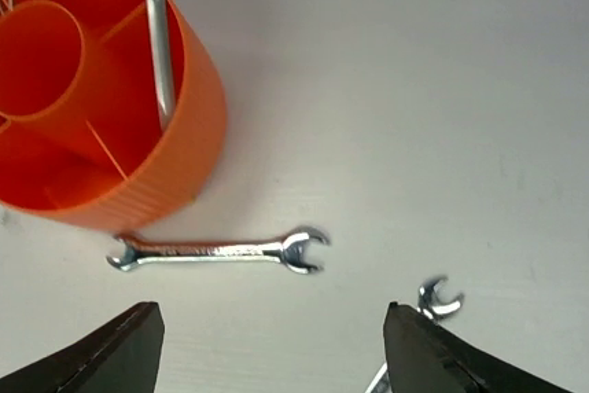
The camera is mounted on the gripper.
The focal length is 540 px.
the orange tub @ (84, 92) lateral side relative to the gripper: left
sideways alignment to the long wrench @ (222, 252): left 3 centimetres
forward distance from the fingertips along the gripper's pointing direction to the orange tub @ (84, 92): 15 centimetres
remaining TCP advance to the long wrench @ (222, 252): 14 centimetres
